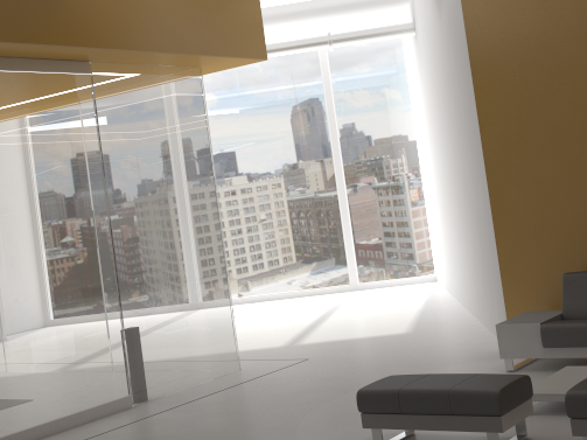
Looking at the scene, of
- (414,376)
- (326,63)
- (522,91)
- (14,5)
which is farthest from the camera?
(326,63)

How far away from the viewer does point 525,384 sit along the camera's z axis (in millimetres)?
6926

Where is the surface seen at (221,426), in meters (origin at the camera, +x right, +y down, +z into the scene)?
(-0.59, 1.66, 8.40)

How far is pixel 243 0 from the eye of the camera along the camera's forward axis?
11.0 m

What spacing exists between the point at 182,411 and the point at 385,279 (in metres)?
9.66

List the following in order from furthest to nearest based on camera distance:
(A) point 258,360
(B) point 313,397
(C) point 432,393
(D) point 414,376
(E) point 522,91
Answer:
(A) point 258,360, (E) point 522,91, (B) point 313,397, (D) point 414,376, (C) point 432,393

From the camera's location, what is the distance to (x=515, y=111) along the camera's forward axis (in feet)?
33.3

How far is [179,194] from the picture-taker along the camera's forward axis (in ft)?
34.7

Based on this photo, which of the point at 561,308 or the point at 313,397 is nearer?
the point at 313,397

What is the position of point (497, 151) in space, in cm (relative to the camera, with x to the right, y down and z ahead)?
(197, -68, 1029)

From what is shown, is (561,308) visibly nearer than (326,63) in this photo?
Yes

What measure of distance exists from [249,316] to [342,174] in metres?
3.50

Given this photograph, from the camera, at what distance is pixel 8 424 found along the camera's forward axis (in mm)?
8434

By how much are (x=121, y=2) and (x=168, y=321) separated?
3.15 metres

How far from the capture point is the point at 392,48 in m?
18.4

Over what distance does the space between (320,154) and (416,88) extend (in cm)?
230

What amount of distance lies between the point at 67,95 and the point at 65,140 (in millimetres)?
432

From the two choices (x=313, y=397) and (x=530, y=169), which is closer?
(x=313, y=397)

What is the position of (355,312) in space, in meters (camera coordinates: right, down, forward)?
(0.88, 1.33, 15.28)

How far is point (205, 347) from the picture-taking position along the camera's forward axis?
10.7 m

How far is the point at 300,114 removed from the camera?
18.5 metres

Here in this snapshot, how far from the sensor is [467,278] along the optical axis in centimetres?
1345

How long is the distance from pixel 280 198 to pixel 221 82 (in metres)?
2.36
